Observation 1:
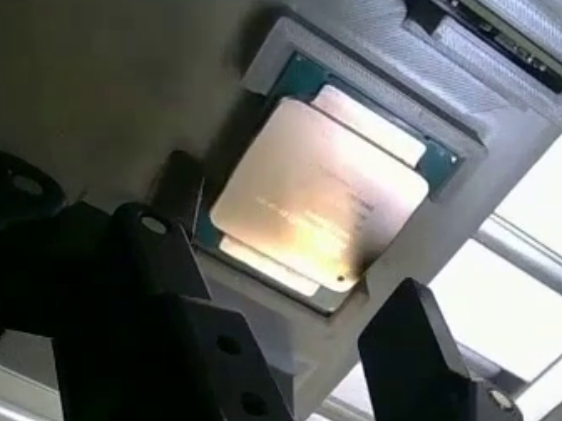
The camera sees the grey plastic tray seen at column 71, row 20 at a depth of 15.3 cm.
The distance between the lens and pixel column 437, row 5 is 14.0 cm.
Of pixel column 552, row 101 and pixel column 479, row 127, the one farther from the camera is pixel column 479, row 127.
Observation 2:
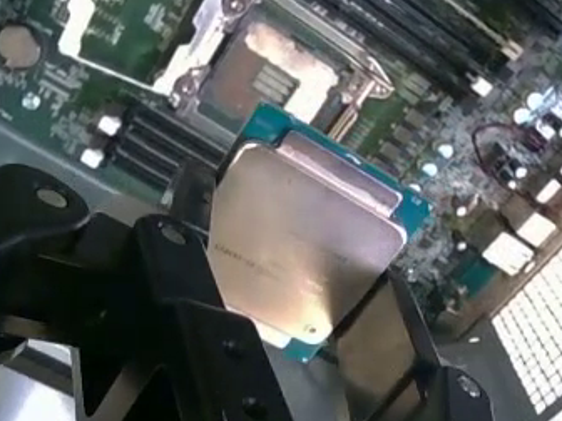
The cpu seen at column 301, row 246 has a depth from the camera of 14.4 cm.
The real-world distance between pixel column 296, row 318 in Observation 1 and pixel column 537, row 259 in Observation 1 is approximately 7.1 cm.
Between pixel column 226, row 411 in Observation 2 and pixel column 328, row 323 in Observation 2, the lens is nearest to pixel column 226, row 411 in Observation 2.
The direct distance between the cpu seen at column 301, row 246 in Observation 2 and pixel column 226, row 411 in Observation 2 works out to 7.3 cm.
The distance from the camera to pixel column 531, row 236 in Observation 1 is 18.7 cm.
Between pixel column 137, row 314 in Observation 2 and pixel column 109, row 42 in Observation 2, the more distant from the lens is pixel column 109, row 42 in Observation 2.
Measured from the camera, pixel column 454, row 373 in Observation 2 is 12.0 cm away.
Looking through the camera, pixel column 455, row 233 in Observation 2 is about 37.2 cm away.
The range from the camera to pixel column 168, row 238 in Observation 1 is 11.5 cm.
